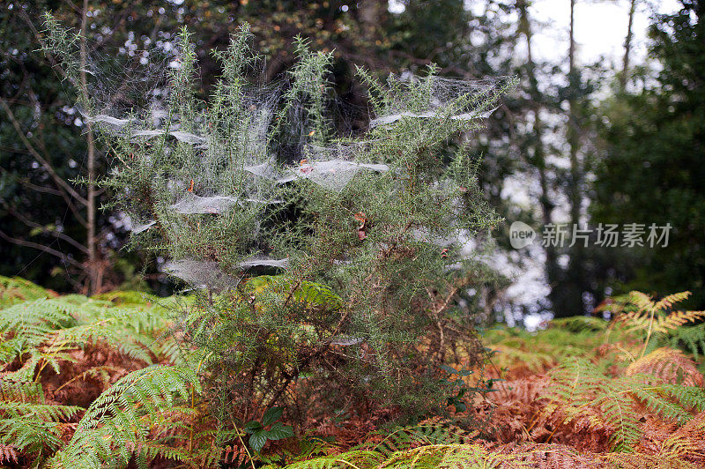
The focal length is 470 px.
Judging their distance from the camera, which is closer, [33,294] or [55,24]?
[55,24]

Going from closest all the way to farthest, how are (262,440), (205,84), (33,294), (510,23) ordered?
(262,440) < (33,294) < (205,84) < (510,23)

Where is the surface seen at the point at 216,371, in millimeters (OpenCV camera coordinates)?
(-466, 469, 1612)

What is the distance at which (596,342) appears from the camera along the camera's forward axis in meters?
3.80

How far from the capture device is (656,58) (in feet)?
18.4

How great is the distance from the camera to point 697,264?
5.06m

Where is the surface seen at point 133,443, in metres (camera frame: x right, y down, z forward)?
(-0.67, 0.64, 1.44)

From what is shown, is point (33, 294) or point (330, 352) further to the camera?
point (33, 294)

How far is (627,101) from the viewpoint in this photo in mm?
6566

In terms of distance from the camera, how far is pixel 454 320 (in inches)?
86.0

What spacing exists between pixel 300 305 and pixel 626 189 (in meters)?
5.77

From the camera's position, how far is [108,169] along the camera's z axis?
1.68 meters

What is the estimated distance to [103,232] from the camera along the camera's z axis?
5203mm

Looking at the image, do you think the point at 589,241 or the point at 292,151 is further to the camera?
the point at 589,241

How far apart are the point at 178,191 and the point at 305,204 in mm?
546

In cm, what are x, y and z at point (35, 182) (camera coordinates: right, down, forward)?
(-346, -57, 514)

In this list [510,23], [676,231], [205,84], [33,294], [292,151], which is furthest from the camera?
[510,23]

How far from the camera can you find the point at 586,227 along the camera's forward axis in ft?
29.8

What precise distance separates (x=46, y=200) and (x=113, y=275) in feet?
3.65

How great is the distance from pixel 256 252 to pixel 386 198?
473mm

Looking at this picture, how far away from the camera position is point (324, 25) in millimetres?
5508

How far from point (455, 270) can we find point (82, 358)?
1.80m

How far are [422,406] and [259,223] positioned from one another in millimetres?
878
